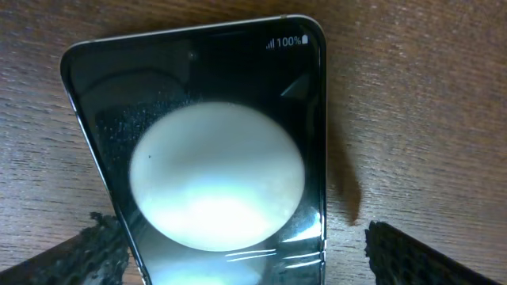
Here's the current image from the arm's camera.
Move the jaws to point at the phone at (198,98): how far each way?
0.01 metres left, then 0.05 metres up.
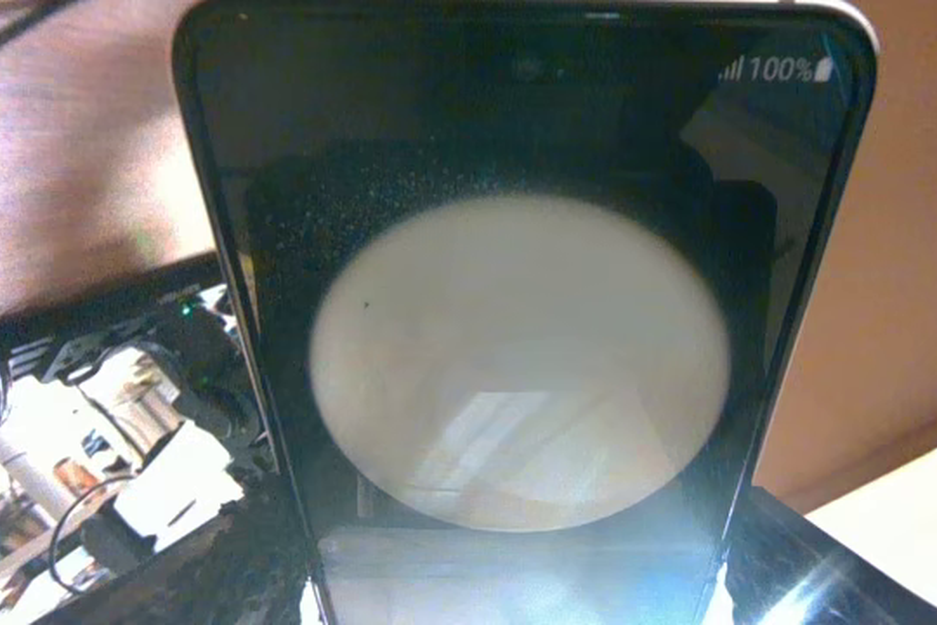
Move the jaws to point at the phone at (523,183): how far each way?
0.00 metres right, then 0.06 metres up.
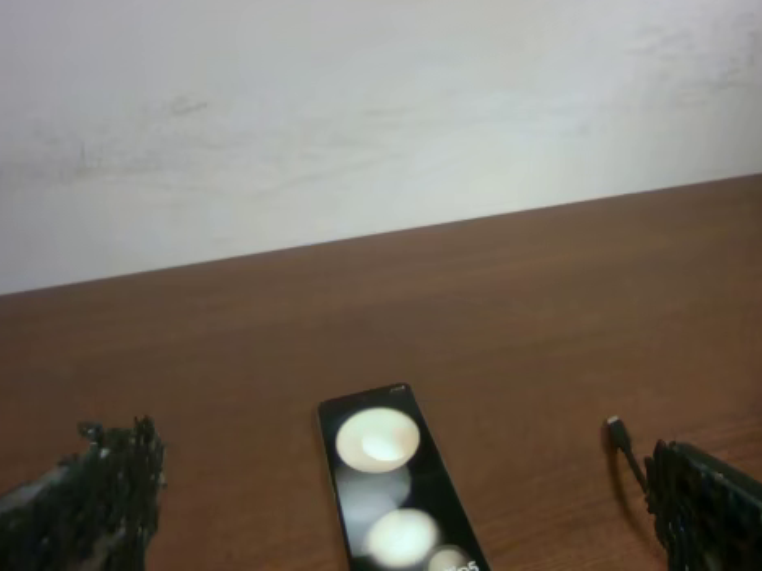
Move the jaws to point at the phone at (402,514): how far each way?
0.01 metres left, then 0.19 metres down.
